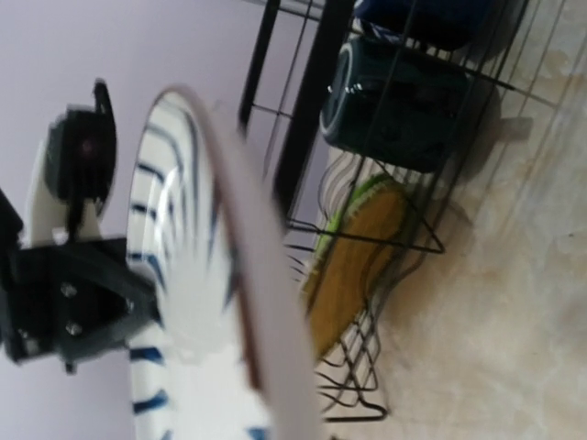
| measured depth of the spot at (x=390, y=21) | 31.8 centimetres |
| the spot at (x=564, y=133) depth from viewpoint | 25.1 centimetres |
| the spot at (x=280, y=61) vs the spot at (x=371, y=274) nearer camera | The spot at (x=371, y=274) |
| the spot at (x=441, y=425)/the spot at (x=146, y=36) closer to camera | The spot at (x=441, y=425) |
